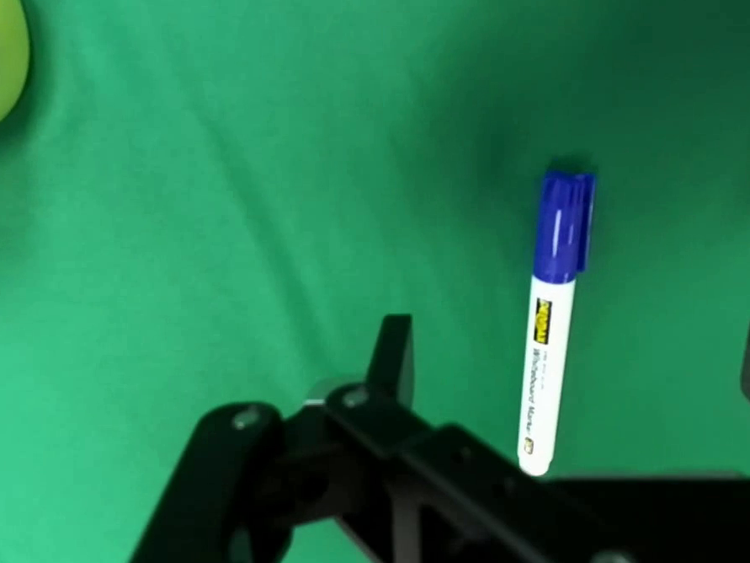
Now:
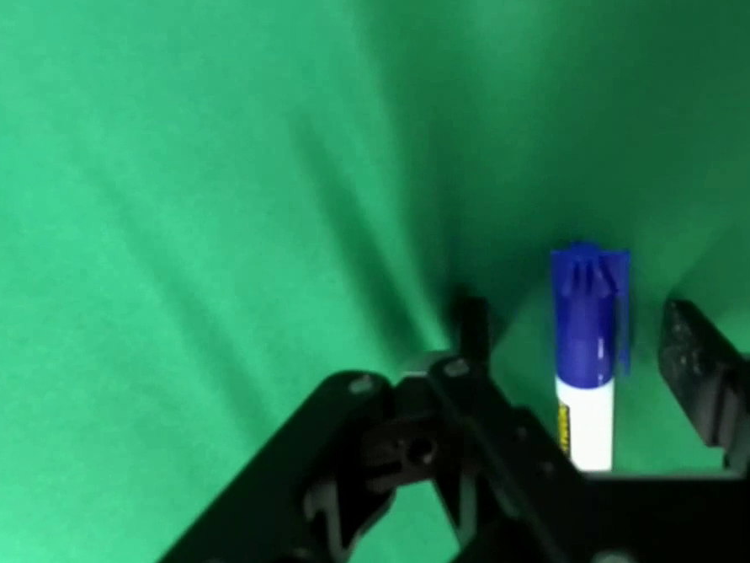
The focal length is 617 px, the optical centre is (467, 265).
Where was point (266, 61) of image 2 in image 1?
[332, 39]
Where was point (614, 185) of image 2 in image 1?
[580, 138]
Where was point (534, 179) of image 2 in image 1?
[522, 132]
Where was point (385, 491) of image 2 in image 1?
on the gripper
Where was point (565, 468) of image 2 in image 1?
on the gripper
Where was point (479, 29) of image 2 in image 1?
[484, 20]
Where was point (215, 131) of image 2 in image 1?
[292, 89]
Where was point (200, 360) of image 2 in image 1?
[267, 267]
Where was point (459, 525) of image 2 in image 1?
on the gripper
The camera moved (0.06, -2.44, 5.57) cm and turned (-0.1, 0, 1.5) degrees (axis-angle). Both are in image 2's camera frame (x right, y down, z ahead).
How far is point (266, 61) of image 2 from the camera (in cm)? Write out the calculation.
Match in image 1: (332, 39)
Lens distortion: small
With the camera's turn undone = (332, 39) rotated by (0.1, 0, -1.5) degrees = (326, 41)
Shift in x = 326 − 266 = 60 px
Pixels from centre = 326 − 467 = -141 px
Depth = (focal length × move right − pixels from centre × move ahead) ÷ shift = (617 × 0.06 − (-141) × 5.57) ÷ 60 = (37.02 − (-785.37)) ÷ 60 = 822.39 ÷ 60 = 13.7 cm
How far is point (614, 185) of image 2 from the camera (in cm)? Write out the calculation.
Match in image 1: (580, 138)
Lens distortion: small
With the camera's turn undone = (580, 138) rotated by (0.1, 0, -1.5) degrees = (577, 134)
Shift in y = 134 − 185 = -51 px
Pixels from centre = 134 − 265 = -131 px
Depth = (focal length × move down − pixels from centre × move ahead) ÷ shift = (617 × (-2.44) − (-131) × 5.57) ÷ (-51) = (-1505.48 − (-729.67)) ÷ (-51) = -775.81 ÷ (-51) = 15.2 cm
